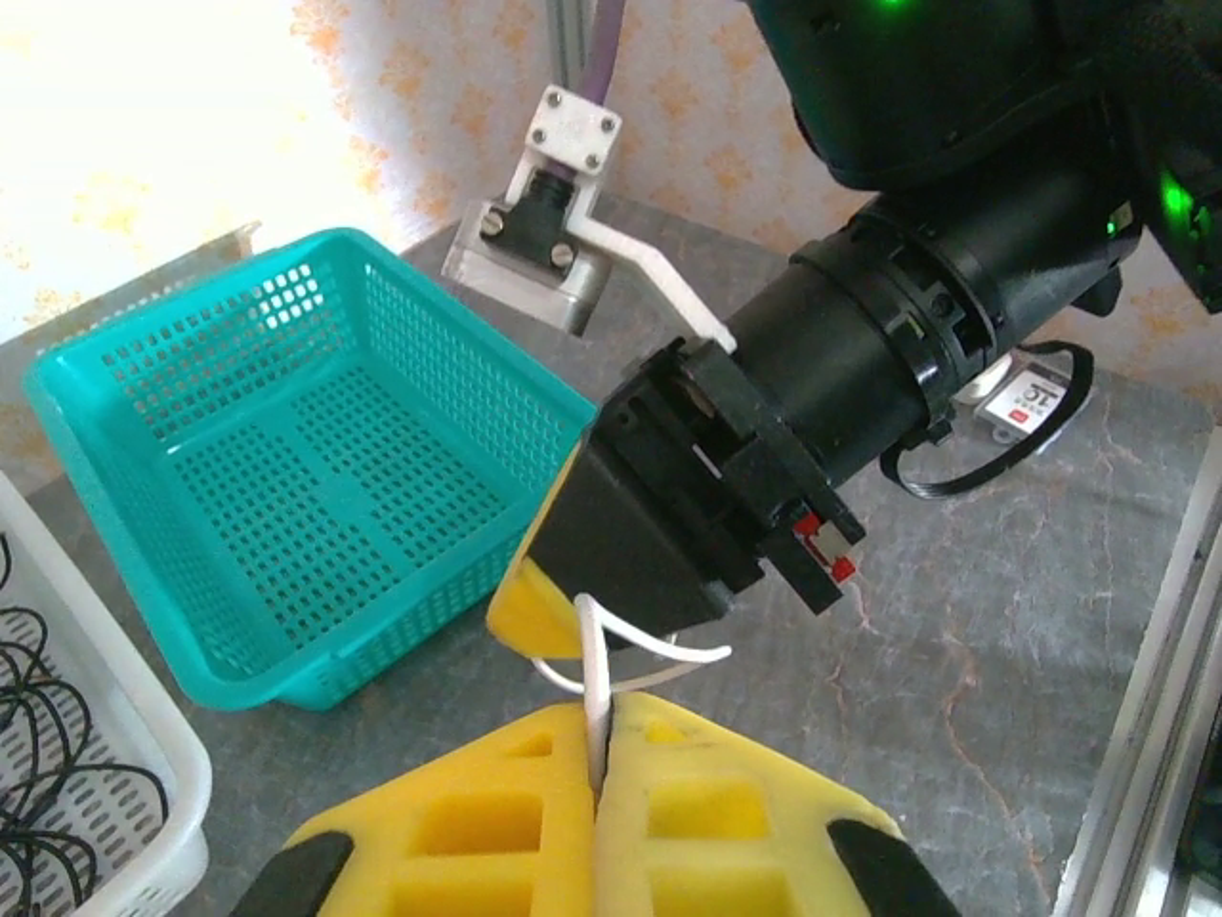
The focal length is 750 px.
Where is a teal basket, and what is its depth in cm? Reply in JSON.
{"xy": [312, 457], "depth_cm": 58.1}
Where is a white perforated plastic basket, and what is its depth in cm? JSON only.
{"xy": [149, 864], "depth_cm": 29.6}
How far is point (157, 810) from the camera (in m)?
0.404
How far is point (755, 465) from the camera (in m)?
0.167
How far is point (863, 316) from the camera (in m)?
0.185
